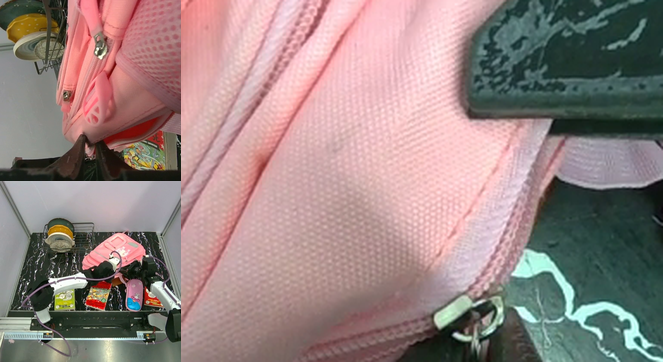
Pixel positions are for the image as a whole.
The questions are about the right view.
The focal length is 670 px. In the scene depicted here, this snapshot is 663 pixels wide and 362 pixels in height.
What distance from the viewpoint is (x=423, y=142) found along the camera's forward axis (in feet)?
0.40

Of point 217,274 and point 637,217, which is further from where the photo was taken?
point 637,217

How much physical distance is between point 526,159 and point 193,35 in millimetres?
70

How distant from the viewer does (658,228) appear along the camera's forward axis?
0.27 m

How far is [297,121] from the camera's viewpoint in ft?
0.42

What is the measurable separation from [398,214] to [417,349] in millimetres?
24

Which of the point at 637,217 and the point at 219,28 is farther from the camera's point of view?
the point at 637,217

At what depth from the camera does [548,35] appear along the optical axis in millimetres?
111

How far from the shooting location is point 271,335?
0.12m

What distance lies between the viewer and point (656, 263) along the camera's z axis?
27.0 cm

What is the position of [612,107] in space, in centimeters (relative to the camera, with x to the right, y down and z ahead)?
(3.0, -1.1, 10.4)

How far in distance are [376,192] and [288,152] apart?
19 mm

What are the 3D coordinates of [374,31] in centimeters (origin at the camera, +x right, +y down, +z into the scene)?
(-0.9, -2.8, 13.0)

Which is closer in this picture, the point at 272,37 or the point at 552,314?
the point at 272,37

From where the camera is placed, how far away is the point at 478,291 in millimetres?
124

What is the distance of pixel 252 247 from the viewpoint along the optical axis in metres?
0.12

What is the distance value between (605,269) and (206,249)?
0.18 metres
